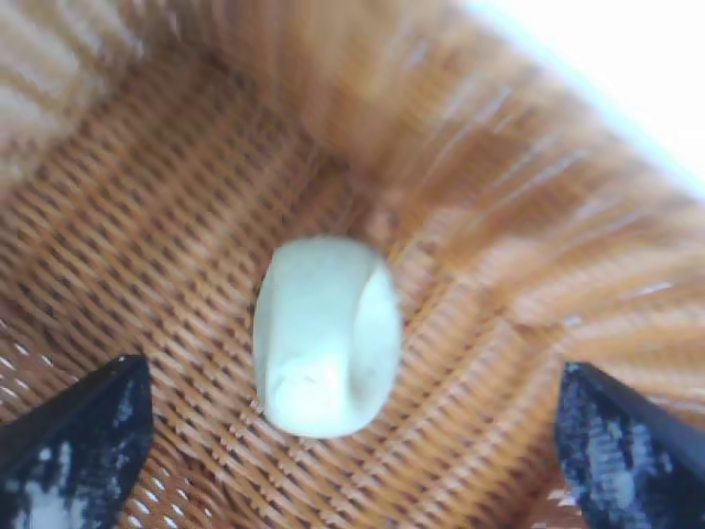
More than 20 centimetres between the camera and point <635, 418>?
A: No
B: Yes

A

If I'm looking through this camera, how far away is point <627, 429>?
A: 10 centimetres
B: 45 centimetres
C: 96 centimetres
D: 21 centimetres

A

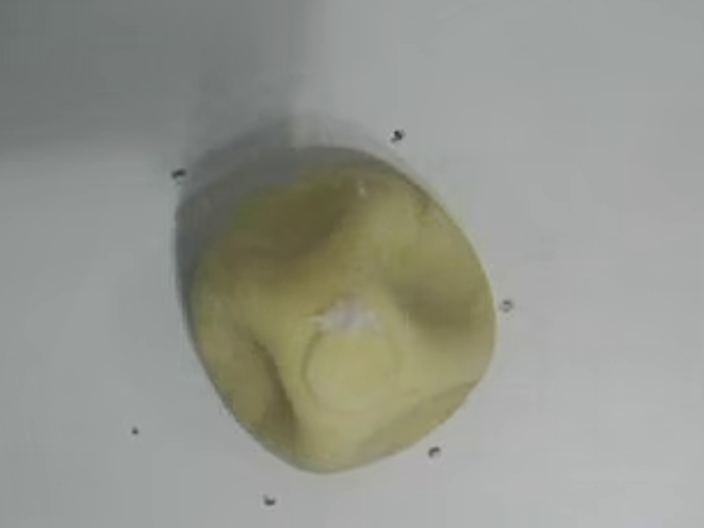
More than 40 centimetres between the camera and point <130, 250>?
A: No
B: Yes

A

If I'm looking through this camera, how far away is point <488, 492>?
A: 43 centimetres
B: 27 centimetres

B

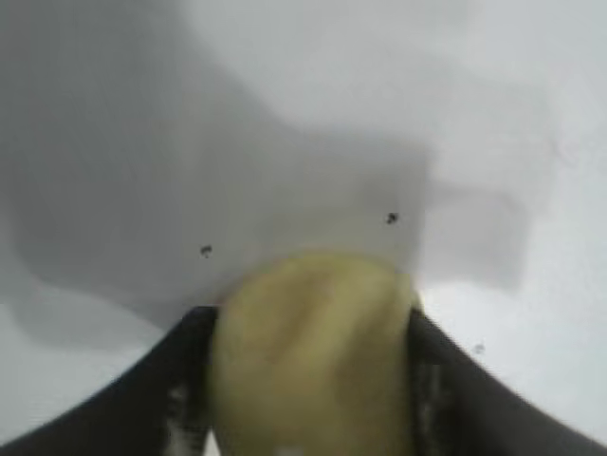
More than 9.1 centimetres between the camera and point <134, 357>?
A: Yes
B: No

A

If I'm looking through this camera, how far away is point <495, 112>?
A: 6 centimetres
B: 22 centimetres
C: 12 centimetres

C

